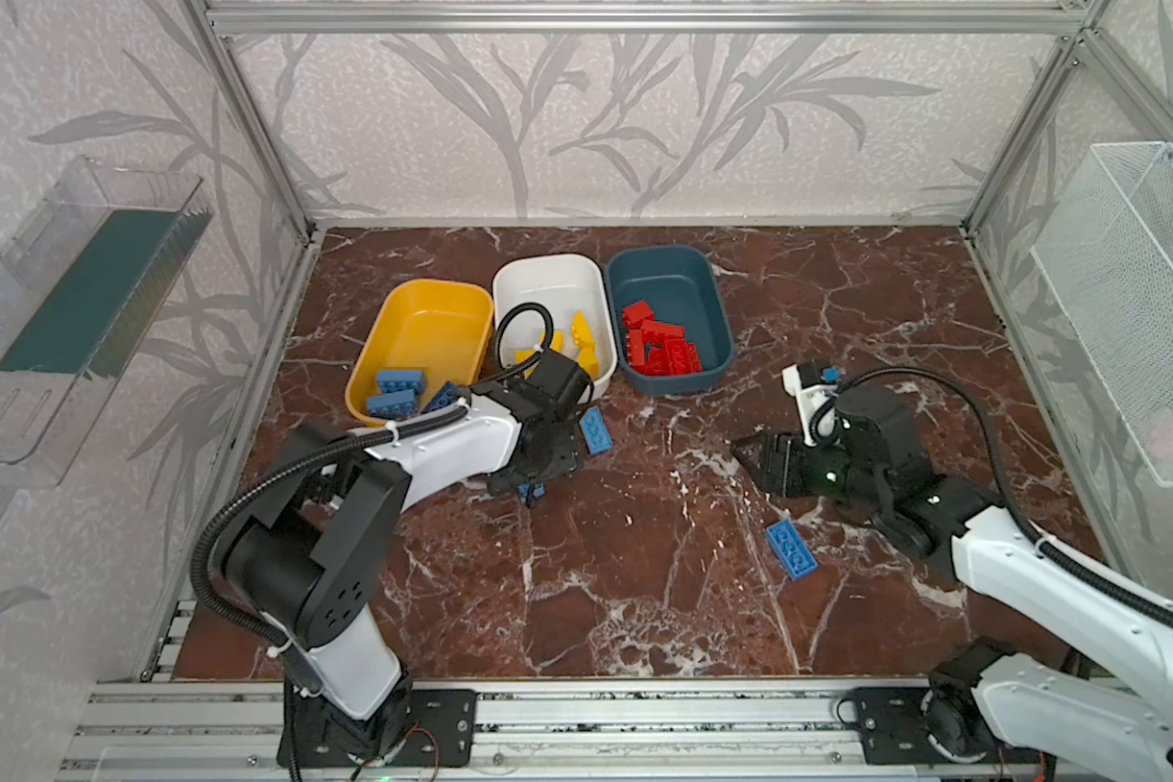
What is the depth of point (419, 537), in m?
0.89
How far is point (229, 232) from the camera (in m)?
1.06
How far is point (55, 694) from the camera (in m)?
0.73
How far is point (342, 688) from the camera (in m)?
0.58
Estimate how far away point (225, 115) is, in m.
1.04
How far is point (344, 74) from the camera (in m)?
1.04
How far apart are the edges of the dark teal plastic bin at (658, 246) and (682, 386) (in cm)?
23.0
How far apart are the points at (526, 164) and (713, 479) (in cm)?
59.0
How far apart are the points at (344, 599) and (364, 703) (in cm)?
22.0
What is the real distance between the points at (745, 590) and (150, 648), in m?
0.72
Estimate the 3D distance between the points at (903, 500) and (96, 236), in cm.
87.5
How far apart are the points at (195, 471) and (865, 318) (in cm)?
99.7
